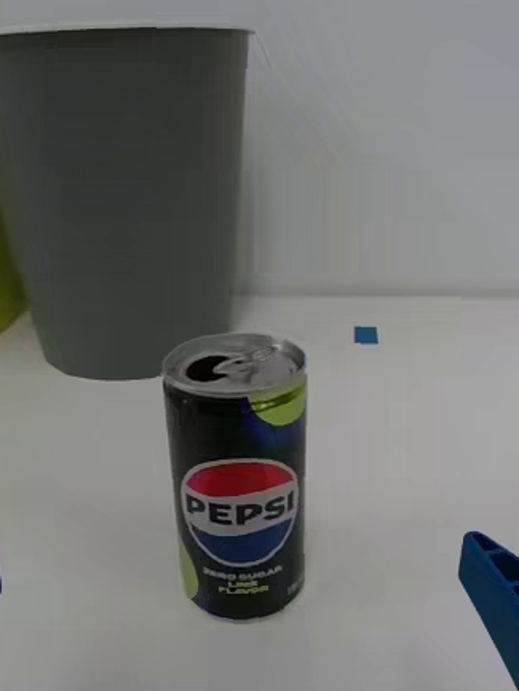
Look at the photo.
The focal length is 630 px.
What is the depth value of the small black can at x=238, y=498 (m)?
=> 0.218
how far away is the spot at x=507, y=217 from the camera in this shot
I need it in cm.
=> 58.4
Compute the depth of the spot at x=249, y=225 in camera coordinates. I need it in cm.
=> 60.0
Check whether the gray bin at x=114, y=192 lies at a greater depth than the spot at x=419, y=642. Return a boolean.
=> true
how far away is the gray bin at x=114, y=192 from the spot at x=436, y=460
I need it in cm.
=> 25.0
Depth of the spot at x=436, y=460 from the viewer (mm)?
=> 347
